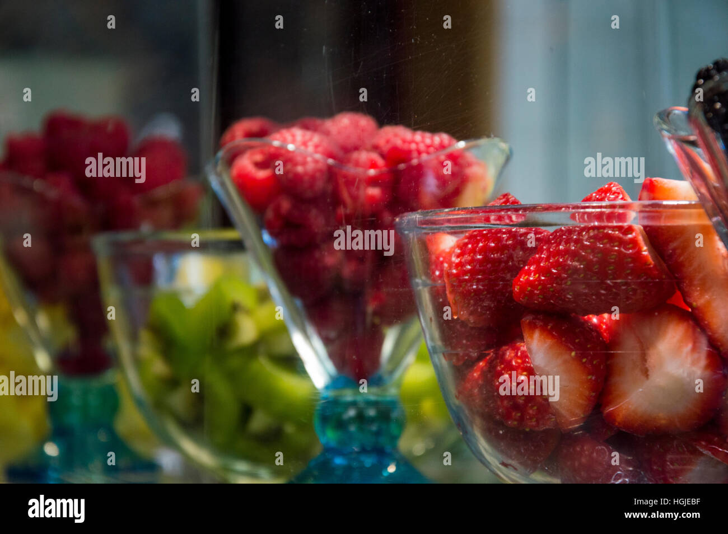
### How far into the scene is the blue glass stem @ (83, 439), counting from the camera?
Depth: 40.4 cm.

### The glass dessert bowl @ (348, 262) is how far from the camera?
The camera is 34.5 cm from the glass dessert bowl @ (348, 262).

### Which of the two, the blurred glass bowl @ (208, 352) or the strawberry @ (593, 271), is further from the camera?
The blurred glass bowl.

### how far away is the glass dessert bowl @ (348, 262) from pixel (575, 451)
Somewhere around 9.4 cm.

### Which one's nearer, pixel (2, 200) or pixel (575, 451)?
Closer: pixel (575, 451)

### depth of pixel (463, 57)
Pixel (463, 57) sits about 34.3 cm away.

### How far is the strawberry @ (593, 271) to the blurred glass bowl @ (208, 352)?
I'd say 14.4 cm.

